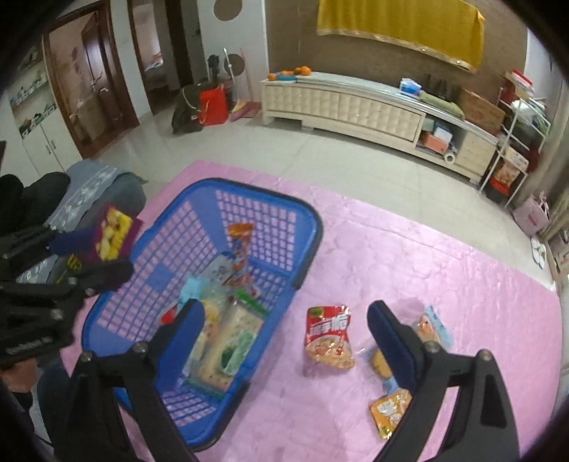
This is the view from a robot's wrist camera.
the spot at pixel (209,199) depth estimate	254 millimeters
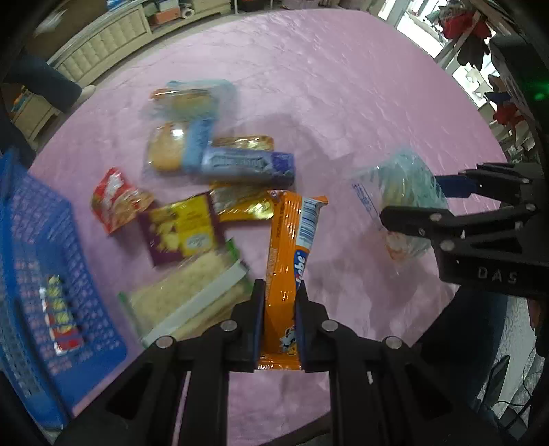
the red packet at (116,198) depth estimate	175 millimeters
